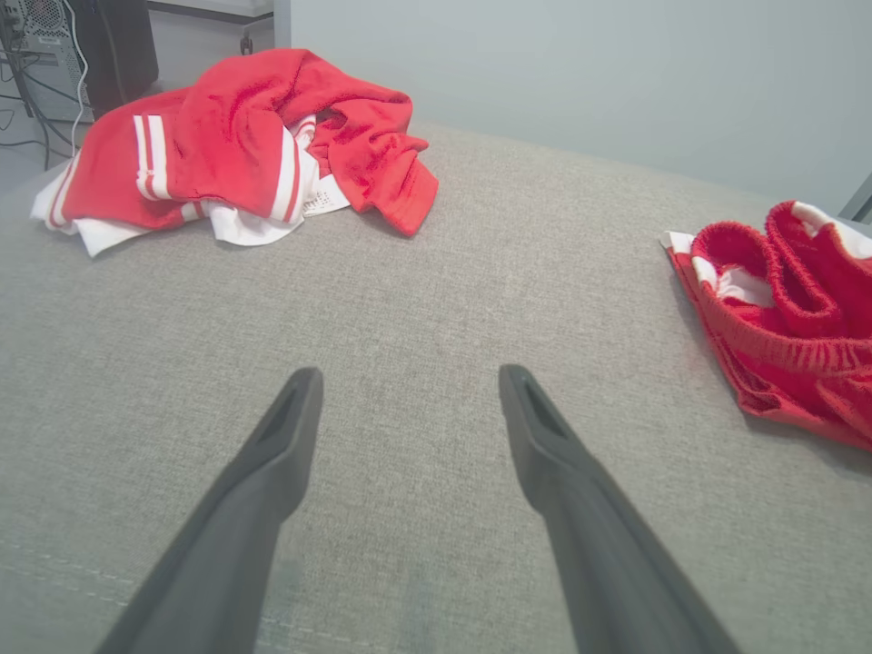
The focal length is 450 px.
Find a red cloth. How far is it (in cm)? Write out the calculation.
Pixel: (194, 143)
Endpoints: (87, 136), (427, 143)
Size in the image = √((427 - 87)² + (143 - 136)²) = 340 px
Physical size ≈ 20.7 cm
Depth = focal length × physical size / size in the image = 450 × 20.7 / 340 = 27.4 cm
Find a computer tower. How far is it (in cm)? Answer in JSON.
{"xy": [33, 25], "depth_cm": 103.4}
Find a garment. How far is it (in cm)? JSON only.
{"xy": [857, 357], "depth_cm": 17.7}
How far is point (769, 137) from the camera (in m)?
0.669
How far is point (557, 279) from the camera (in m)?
0.257
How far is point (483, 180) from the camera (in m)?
0.343
